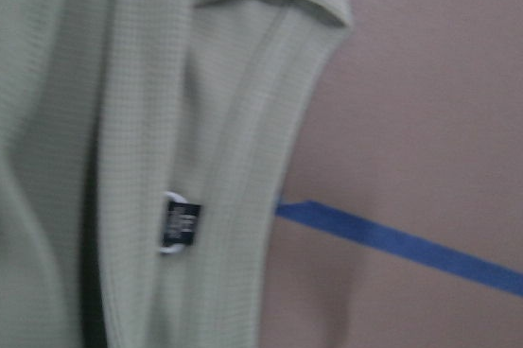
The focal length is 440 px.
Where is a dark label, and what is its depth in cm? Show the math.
Position in the image: (181, 222)
Edge pixels: (178, 243), (184, 203)
Span in the image = √((184 − 178)² + (243 − 203)²) = 40 px
Actual span ≈ 1.4 cm
Distance = focal length × actual span / span in the image = 440 × 1.4 / 40 = 15.4 cm
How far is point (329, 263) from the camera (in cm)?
17.0
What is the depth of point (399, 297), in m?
0.175
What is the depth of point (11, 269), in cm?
14.0
